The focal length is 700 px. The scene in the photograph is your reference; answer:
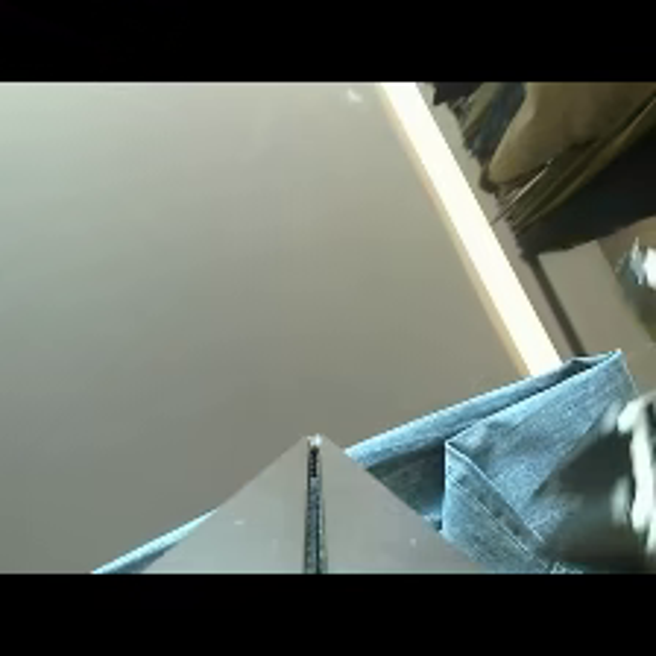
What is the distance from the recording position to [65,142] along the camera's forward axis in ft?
1.88

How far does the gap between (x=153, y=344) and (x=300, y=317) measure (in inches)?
4.77

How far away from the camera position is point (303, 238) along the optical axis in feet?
1.99

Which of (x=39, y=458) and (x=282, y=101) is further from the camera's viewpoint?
(x=282, y=101)

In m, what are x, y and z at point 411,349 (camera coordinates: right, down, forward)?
(0.089, 0.008, 0.596)

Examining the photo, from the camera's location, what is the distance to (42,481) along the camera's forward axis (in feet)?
1.53

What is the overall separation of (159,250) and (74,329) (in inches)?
3.72

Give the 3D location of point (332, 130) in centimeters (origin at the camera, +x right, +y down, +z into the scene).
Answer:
(2.5, -19.8, 66.1)

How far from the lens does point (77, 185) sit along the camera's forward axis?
22.01 inches

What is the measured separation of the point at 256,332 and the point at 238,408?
6.5 centimetres

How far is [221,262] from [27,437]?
0.20 m

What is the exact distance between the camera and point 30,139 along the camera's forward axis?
1.848ft

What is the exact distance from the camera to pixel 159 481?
0.49m

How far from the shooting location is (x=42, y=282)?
0.52 meters

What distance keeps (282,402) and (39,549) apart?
0.649ft

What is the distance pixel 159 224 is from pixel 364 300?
0.18 meters

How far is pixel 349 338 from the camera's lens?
0.58 meters

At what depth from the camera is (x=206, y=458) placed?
508 millimetres

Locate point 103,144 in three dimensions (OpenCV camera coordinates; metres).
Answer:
(-0.167, -0.162, 0.582)
